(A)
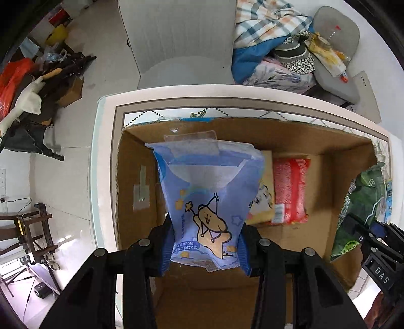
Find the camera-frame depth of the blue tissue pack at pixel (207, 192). 88 mm
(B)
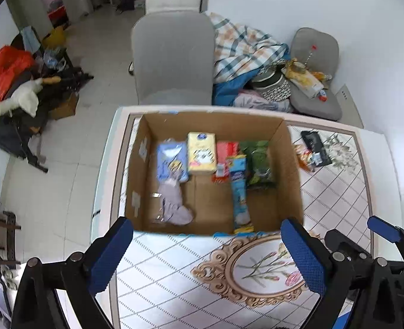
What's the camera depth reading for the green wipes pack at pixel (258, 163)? 390 mm
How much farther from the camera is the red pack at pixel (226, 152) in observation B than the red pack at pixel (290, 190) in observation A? 234 mm
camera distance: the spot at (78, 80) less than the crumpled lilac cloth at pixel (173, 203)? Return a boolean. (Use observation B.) false
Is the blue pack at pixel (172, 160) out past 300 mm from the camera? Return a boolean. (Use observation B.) true
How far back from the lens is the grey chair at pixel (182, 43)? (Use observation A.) 427 mm
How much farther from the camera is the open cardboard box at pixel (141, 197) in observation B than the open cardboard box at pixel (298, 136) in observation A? 231 mm
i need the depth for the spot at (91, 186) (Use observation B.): 1119 mm
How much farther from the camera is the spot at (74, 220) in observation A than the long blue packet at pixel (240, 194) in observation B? 579 mm
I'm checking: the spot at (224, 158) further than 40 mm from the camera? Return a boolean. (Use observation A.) true
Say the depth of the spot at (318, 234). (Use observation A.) 212 mm
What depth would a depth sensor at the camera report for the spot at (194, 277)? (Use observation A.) 215 mm
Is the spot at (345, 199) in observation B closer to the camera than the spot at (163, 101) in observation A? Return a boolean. false
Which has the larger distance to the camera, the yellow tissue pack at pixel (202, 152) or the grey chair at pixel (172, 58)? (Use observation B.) the grey chair
